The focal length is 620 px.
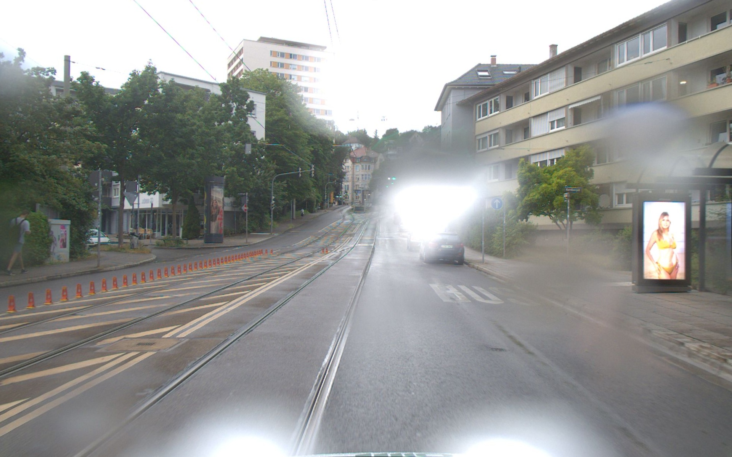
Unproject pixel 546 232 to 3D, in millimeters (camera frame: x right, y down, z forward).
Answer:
(13244, 543, 46641)

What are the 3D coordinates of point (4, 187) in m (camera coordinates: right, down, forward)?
(-13.67, -1.30, 22.87)

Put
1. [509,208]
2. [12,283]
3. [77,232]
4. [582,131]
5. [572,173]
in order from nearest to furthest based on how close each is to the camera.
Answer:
[12,283] < [77,232] < [572,173] < [509,208] < [582,131]

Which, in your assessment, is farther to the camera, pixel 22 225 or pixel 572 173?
pixel 572 173

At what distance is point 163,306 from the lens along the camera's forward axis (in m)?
11.6

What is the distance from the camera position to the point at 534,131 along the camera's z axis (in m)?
47.1

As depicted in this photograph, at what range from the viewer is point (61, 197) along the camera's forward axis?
24.7 meters

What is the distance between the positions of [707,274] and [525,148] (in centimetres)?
3509

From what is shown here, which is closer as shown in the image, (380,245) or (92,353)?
(92,353)

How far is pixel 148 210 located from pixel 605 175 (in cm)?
4425

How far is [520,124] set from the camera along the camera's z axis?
169ft

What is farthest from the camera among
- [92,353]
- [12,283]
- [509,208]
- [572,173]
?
[509,208]

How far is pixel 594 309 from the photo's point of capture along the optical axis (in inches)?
454

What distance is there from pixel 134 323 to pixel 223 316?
55.5 inches

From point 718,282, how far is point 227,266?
53.6ft

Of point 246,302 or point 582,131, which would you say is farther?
point 582,131

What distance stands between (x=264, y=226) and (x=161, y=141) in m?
29.1

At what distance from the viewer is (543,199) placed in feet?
116

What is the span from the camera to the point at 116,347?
769cm

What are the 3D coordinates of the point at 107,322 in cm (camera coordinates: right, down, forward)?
(-417, 147, 969)

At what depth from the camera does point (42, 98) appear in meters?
24.2

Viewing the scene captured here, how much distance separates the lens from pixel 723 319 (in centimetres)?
963

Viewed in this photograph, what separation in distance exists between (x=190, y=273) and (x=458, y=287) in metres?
9.15
